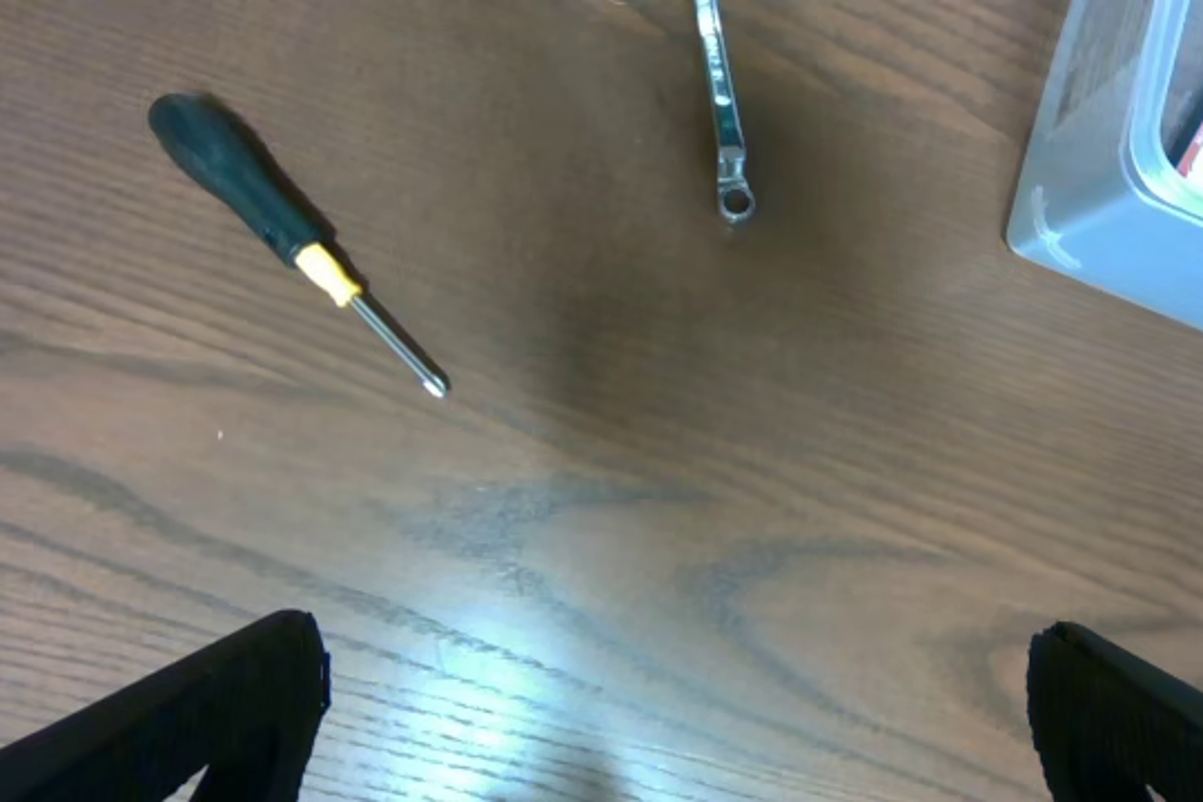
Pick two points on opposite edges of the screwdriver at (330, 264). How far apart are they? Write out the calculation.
Actual size ~ 14.7 cm
Edges: (163, 97), (447, 381)
Apparent size = sqrt((447 - 163)**2 + (381 - 97)**2) = 402 px
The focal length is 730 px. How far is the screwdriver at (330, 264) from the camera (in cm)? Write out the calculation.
Distance = focal length * actual size / apparent size = 730 * 14.7 / 402 = 26.7 cm
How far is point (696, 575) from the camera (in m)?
0.285
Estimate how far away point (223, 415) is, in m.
0.271
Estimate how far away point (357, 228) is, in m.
0.282
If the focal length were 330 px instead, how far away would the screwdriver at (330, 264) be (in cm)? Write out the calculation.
Distance = focal length * actual size / apparent size = 330 * 14.7 / 402 = 12.1 cm
